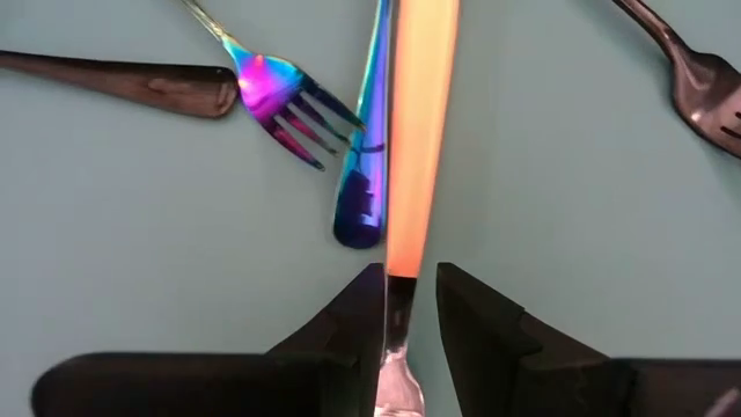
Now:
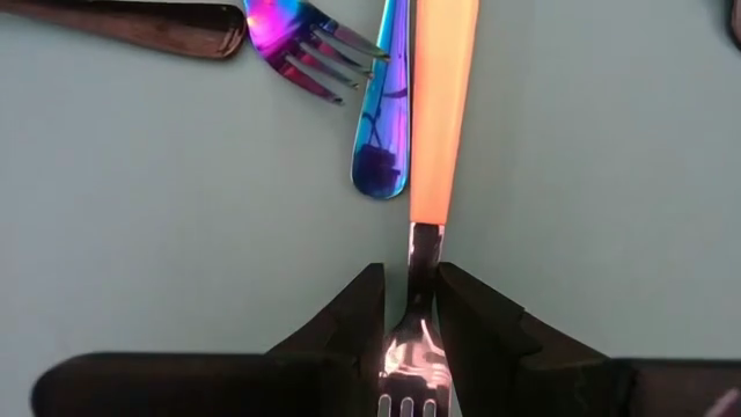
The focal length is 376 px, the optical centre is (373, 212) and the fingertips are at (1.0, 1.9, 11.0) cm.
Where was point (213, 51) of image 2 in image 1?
[207, 110]
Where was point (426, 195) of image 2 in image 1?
[402, 243]
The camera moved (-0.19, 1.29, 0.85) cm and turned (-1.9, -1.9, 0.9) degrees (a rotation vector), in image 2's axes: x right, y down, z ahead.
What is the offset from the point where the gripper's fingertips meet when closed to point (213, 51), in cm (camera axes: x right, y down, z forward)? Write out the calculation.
In image 1: (207, 110)
Lens distortion: small
With the camera's turn undone = (207, 110) rotated by (1.9, 1.9, -0.9) degrees = (219, 101)
Disparity in y = 101 − 51 = 50 px
Pixels from centre = 101 − 212 = -111 px
Depth = (focal length × move down − pixels from centre × move ahead) ÷ disparity = (376 × 1.29 − (-111) × 0.85) ÷ 50 = (485.04 − (-94.35)) ÷ 50 = 579.39 ÷ 50 = 11.6 cm
Right of the camera = (x − centre x) × depth ÷ focal length = (213 − 373) × 11.6 ÷ 376 = -4.9 cm
Down from the camera = (y − centre y) × depth ÷ focal length = (51 − 212) × 11.6 ÷ 376 = -5.0 cm
From the fingertips = (right, down, depth) − fingertips = (-4.9, -5.0, 11.6) − (1.0, 1.9, 11.0) = (-5.9, -6.9, 0.6) cm
Between the fingers? no
